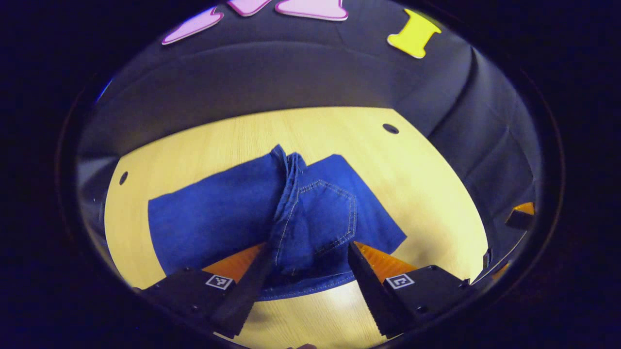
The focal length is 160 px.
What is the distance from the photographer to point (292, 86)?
0.301 m

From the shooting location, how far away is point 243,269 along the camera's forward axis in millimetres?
85

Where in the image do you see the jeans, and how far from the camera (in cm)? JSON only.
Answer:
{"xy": [271, 218], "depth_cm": 18.6}

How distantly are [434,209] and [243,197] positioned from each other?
0.365 meters

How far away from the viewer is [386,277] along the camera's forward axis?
0.071 meters

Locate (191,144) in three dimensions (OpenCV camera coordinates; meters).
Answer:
(-0.300, -0.097, 0.300)

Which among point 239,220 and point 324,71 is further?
point 324,71

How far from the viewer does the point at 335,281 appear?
0.145 meters

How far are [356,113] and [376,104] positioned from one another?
0.320ft

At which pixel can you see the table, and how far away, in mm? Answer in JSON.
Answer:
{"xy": [427, 179], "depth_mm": 293}

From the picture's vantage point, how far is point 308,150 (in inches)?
12.18

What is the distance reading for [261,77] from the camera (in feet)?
0.820

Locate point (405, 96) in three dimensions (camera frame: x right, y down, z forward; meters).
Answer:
(0.321, -0.311, 0.382)

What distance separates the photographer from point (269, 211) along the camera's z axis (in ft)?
0.632

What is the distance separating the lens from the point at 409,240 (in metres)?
0.210

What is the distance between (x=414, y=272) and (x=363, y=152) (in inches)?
11.35

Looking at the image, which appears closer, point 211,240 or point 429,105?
point 211,240

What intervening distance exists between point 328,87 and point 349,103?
108mm
